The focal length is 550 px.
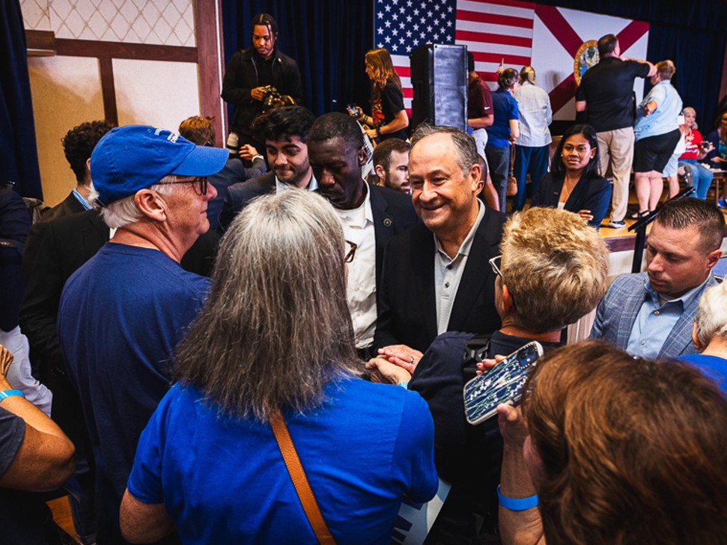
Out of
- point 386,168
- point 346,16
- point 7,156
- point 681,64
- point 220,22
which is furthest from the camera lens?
point 681,64

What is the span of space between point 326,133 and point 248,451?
159 cm

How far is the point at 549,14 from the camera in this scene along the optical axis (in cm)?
771

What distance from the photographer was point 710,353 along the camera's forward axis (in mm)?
1262

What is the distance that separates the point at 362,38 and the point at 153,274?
5.96 meters

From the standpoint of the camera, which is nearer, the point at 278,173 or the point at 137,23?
the point at 278,173

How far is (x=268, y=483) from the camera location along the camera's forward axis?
899 millimetres

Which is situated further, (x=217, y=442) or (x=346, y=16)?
(x=346, y=16)

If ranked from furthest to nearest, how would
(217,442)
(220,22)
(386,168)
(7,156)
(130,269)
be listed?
1. (220,22)
2. (7,156)
3. (386,168)
4. (130,269)
5. (217,442)

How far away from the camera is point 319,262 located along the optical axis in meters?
0.96

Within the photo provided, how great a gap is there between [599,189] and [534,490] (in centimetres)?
303

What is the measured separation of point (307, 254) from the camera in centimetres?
95

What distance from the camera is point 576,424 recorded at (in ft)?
2.10

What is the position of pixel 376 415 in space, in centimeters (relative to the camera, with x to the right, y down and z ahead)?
(2, 24, 92)

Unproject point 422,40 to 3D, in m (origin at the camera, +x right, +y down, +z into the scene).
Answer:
(0.74, -2.87, 6.77)

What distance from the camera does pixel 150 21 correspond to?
5008mm

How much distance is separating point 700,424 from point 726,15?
11370 mm

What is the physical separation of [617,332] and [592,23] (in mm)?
7756

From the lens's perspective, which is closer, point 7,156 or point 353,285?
point 353,285

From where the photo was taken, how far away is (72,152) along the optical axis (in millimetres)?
2680

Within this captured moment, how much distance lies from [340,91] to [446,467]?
19.8 ft

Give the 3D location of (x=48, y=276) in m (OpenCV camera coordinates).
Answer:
(-1.11, 0.01, 1.99)

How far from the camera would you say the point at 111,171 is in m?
1.38
